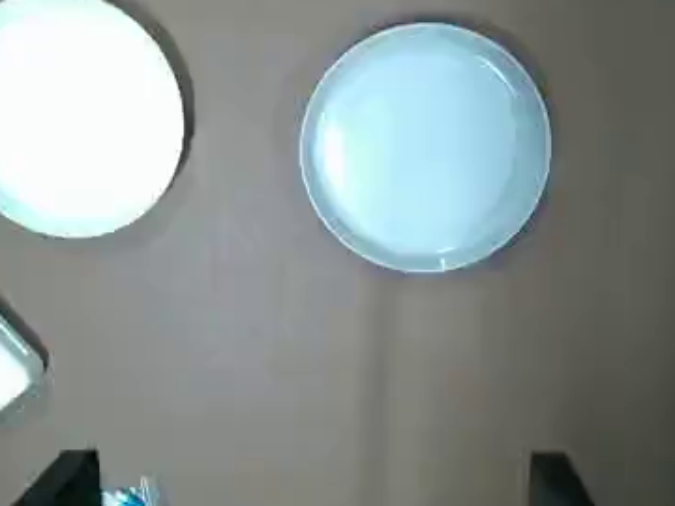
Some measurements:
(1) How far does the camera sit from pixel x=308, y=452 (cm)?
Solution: 62.7cm
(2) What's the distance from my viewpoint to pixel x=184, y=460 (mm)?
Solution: 637mm
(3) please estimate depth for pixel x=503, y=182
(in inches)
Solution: 21.6in
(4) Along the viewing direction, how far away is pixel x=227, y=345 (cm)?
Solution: 60.5cm
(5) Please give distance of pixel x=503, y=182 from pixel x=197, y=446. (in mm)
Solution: 340mm
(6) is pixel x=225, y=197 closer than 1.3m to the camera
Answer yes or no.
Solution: yes
